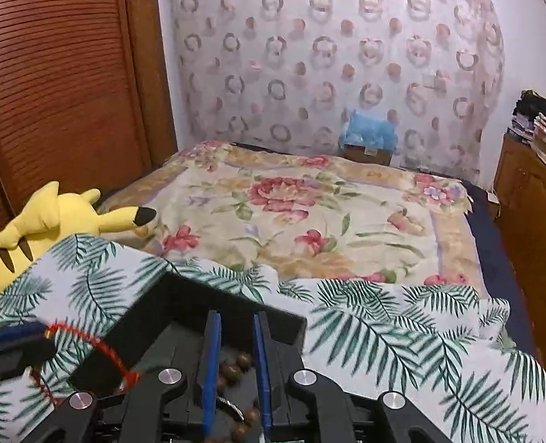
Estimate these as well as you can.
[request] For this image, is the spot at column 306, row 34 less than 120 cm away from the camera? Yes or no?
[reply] No
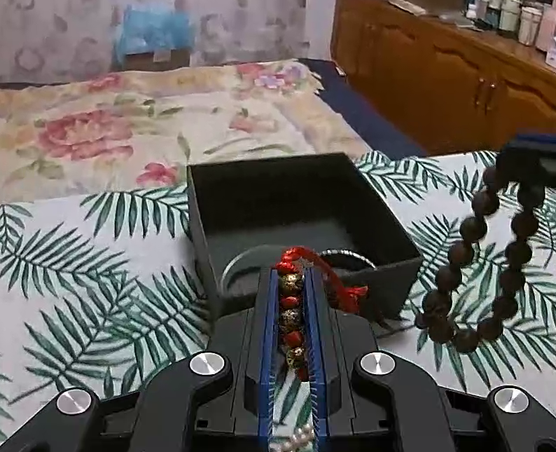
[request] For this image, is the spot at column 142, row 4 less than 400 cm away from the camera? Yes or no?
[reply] Yes
